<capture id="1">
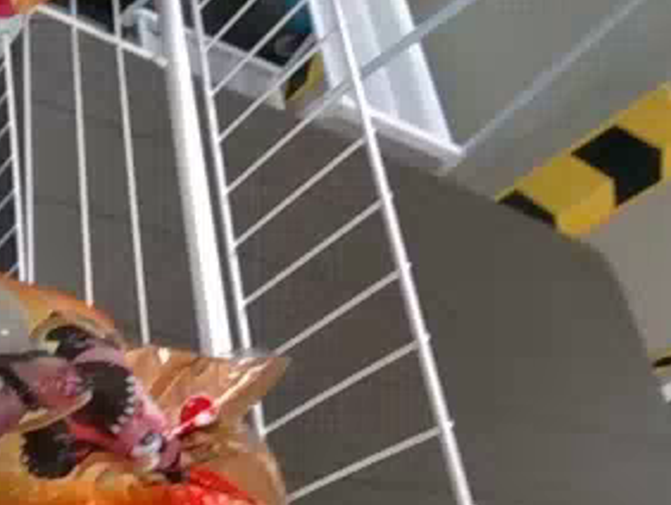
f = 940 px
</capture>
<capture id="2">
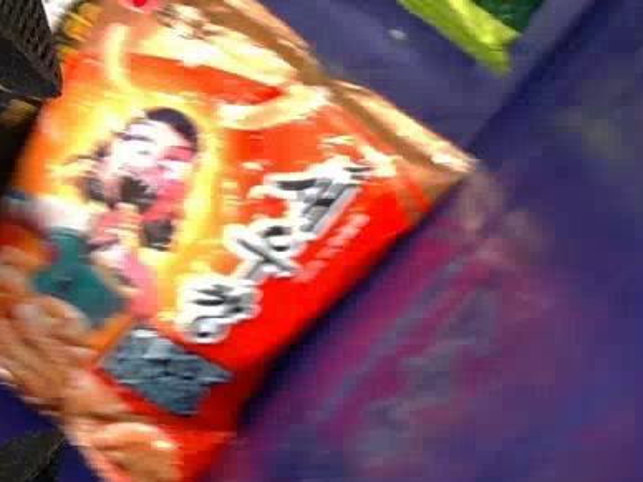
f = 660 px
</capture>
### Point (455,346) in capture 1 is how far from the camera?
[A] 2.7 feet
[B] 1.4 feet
A

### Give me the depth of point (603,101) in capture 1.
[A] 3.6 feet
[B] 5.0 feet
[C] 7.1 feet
B

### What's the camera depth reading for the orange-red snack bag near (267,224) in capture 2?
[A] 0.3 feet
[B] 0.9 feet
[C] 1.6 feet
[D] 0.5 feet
B

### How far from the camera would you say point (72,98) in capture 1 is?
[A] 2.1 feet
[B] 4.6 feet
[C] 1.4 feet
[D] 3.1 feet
A

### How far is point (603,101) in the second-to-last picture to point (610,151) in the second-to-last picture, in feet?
0.3 feet.

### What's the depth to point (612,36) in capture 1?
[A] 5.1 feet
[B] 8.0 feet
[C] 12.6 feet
A

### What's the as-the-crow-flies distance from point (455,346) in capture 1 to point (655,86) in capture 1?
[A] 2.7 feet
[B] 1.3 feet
A

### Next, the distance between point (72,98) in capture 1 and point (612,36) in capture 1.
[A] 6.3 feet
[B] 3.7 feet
B

